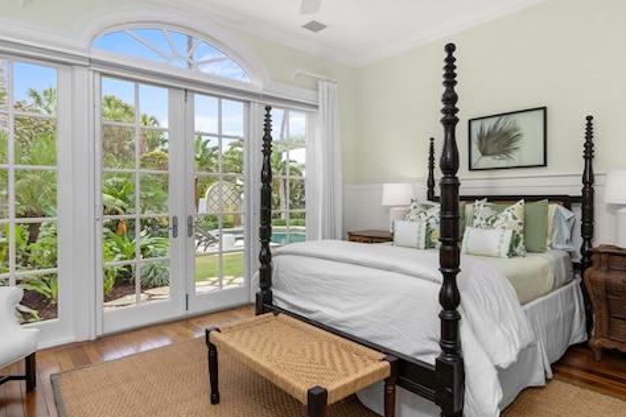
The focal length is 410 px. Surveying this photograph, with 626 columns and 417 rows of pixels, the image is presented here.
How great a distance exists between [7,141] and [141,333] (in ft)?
5.92

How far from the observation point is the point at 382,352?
6.47ft

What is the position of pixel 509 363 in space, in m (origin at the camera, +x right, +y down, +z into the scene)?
(0.89, 0.70, 1.77)

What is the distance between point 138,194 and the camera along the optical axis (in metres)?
3.74

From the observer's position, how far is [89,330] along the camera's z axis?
3.45m

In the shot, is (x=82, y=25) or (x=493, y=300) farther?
(x=82, y=25)

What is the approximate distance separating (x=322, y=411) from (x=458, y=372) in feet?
1.99

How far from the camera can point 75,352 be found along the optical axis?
320 cm

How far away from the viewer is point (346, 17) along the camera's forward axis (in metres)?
4.04

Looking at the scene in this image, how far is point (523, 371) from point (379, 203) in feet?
9.37

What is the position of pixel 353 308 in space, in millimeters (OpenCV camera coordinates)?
(235, 561, 2286)

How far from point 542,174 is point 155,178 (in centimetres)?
348

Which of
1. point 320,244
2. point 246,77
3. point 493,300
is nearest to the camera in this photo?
point 493,300

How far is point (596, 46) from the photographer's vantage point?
3.03m

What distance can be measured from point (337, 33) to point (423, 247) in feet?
8.60

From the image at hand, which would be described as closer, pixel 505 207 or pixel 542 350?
pixel 542 350

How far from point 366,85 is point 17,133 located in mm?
3577

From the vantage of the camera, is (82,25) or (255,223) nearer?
(82,25)

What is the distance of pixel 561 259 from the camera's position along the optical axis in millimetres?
2914

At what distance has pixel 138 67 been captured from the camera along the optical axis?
141 inches

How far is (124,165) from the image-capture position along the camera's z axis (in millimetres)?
3692

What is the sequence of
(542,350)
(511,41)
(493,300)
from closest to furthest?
(493,300) → (542,350) → (511,41)

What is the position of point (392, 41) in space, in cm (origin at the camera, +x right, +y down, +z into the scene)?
(93, -193, 459)
